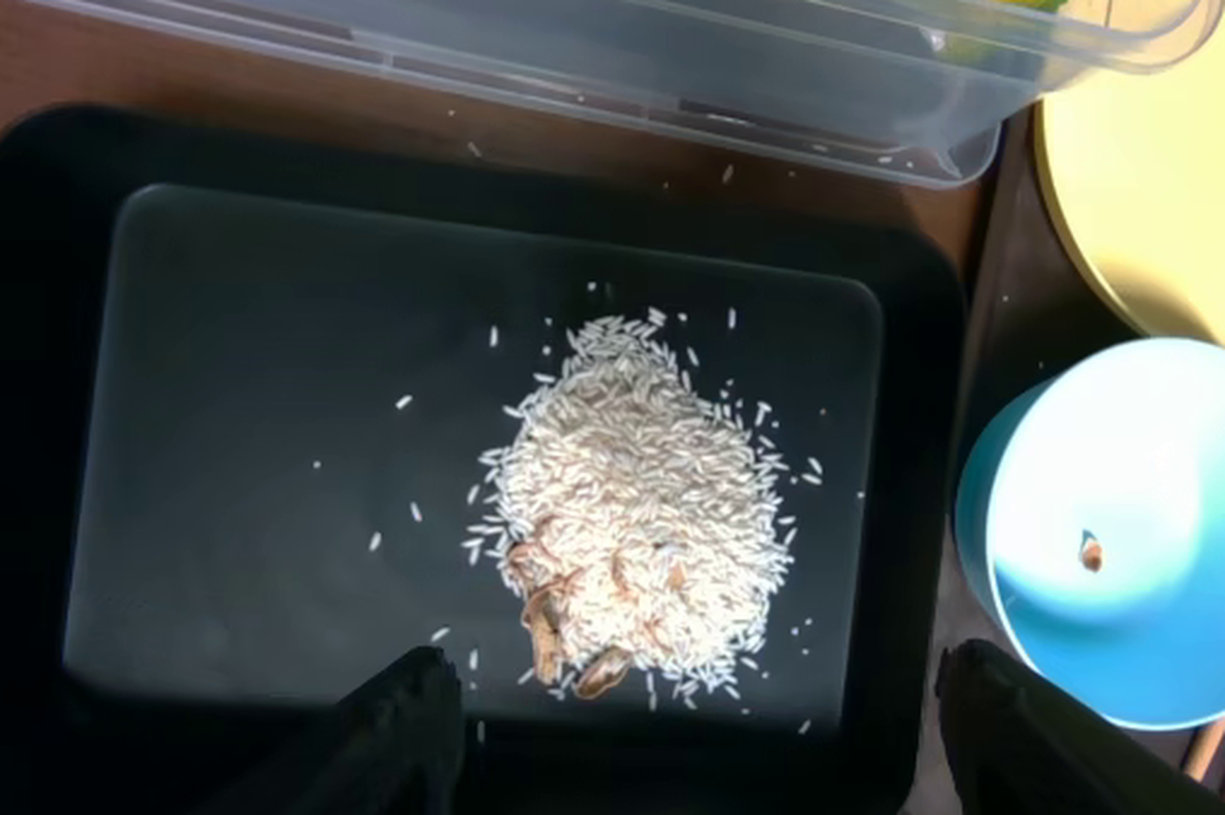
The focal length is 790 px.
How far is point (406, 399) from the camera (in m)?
0.25
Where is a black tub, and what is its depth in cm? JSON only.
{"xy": [235, 285], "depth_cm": 24.1}
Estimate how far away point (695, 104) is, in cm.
25.8
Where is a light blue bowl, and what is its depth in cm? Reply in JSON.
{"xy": [1156, 454], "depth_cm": 27.8}
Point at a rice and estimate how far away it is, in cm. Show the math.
Position in the image: (635, 481)
Opposite edges: (522, 406), (751, 644)
Size in the image = √((751 − 522)² + (644 − 406)²) = 330 px
Actual size ≈ 11.1 cm
Depth = focal length × actual size ÷ size in the image = 790 × 11.1 ÷ 330 = 26.6 cm
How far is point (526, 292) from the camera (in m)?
0.26
